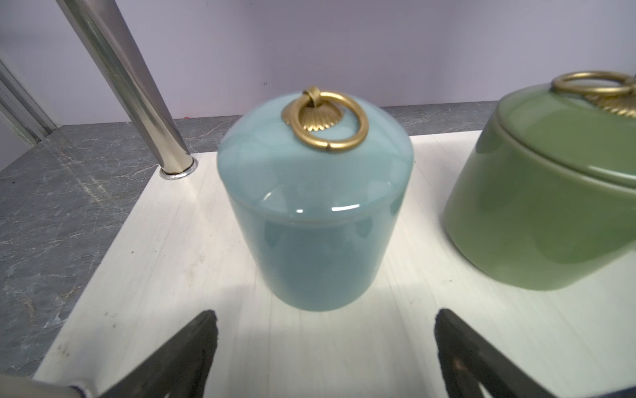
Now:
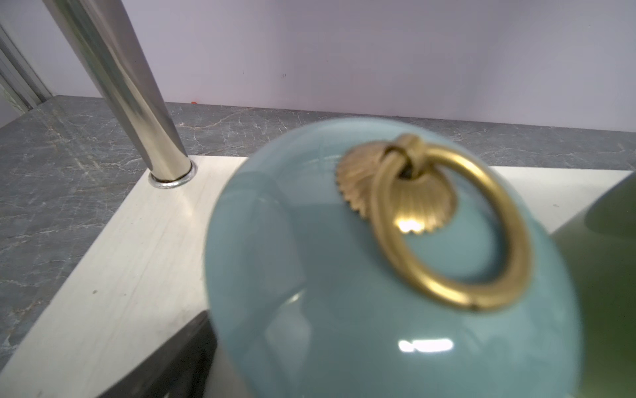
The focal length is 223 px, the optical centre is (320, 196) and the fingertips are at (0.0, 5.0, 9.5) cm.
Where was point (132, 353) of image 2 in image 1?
[167, 284]
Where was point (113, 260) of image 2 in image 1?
[141, 231]
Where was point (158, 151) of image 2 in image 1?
[167, 148]
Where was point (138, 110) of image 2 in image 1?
[148, 115]
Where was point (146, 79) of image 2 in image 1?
[152, 91]
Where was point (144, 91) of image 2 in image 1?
[151, 100]
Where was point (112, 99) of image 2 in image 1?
[130, 108]
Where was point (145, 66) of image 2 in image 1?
[150, 78]
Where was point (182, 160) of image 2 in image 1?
[185, 156]
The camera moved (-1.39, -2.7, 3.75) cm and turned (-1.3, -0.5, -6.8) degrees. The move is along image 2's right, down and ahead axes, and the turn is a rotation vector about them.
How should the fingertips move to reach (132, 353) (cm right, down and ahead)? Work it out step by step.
Match in image 1: (167, 284)
Lens distortion: small
With the camera's turn undone = (167, 284) rotated by (1.3, 0.5, 6.8) degrees = (162, 259)
Parallax in y = 259 − 353 = -94 px
Pixels from centre = 259 − 196 = 63 px
Depth = (focal length × move down − pixels from centre × move ahead) / parallax = (223 × (-2.7) − 63 × 3.75) / (-94) = (-602.1 − 236.25) / (-94) = -838.35 / (-94) = 8.9 cm
Right of the camera ≈ -7.5 cm
Down from the camera ≈ 5.9 cm
Offset = (right, down, depth) − fingertips = (-7.5, 5.9, 8.9) − (0.0, 5.0, 9.5) = (-7.5, 0.9, -0.6) cm
Between the fingers? no
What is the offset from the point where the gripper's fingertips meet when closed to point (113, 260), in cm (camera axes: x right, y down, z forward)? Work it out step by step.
Match in image 1: (141, 231)
Lens distortion: small
With the camera's turn undone = (141, 231) rotated by (1.3, 0.5, 6.8) degrees = (142, 205)
Parallax in y = 205 − 260 = -55 px
Pixels from centre = 205 − 196 = 9 px
Depth = (focal length × move down − pixels from centre × move ahead) / parallax = (223 × (-2.7) − 9 × 3.75) / (-55) = (-602.1 − 33.75) / (-55) = -635.85 / (-55) = 11.6 cm
Right of the camera ≈ -10.8 cm
Down from the camera ≈ 3.1 cm
Offset = (right, down, depth) − fingertips = (-10.8, 3.1, 11.6) − (0.0, 5.0, 9.5) = (-10.8, -1.9, 2.1) cm
Between the fingers? no
